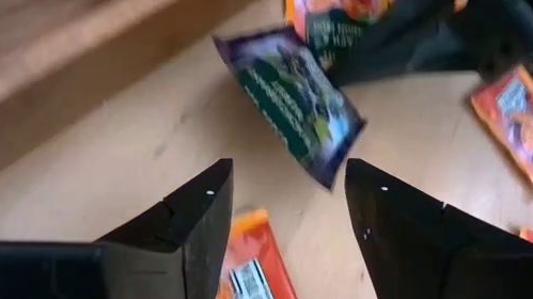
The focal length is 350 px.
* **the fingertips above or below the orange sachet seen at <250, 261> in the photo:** above
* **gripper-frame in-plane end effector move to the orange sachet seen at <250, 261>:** left 9 millimeters and down 41 millimeters
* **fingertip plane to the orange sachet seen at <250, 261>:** 7 millimeters
